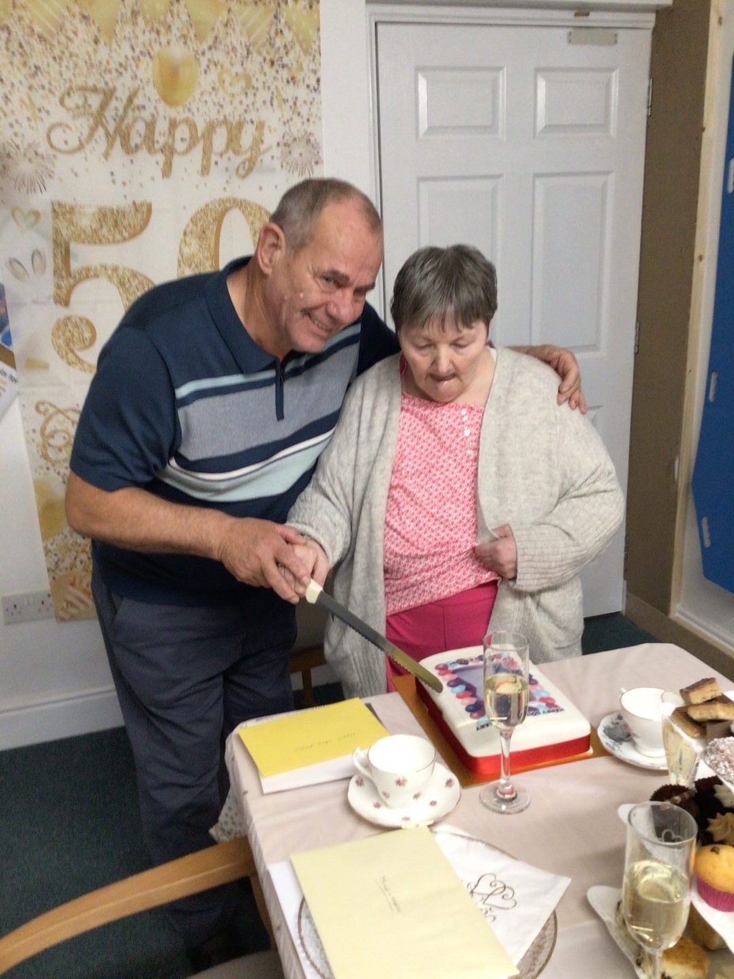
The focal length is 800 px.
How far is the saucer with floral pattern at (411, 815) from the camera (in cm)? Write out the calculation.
Edges: (347, 803), (460, 790)
Actual size ≈ 14.3 cm
Size in the image = √((460 − 347)² + (803 − 790)²) = 114 px
Distance from the camera = focal length × actual size ÷ size in the image = 800 × 14.3 ÷ 114 = 100.4 cm
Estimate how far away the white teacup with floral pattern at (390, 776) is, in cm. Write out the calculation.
Edges: (353, 763), (435, 763)
Actual size ≈ 10.3 cm
Size in the image = 435 − 353 = 82 px
Distance from the camera = focal length × actual size ÷ size in the image = 800 × 10.3 ÷ 82 = 100.5 cm
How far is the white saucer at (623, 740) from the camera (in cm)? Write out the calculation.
Edges: (605, 716), (663, 772)
Actual size ≈ 11.0 cm
Size in the image = √((663 − 605)² + (772 − 716)²) = 81 px
Distance from the camera = focal length × actual size ÷ size in the image = 800 × 11.0 ÷ 81 = 108.6 cm
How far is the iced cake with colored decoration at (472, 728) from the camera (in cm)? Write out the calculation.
Edges: (433, 716), (584, 716)
Actual size ≈ 21.0 cm
Size in the image = 584 − 433 = 151 px
Distance from the camera = focal length × actual size ÷ size in the image = 800 × 21.0 ÷ 151 = 111.3 cm
